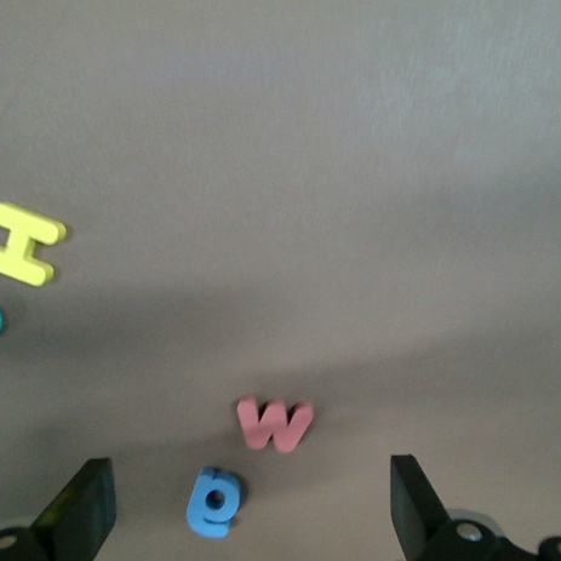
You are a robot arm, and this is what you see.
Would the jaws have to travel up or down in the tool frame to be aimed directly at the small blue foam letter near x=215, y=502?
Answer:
Down
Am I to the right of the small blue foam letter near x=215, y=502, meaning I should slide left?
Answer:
Yep
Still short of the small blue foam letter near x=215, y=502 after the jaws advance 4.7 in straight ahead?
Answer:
Nope
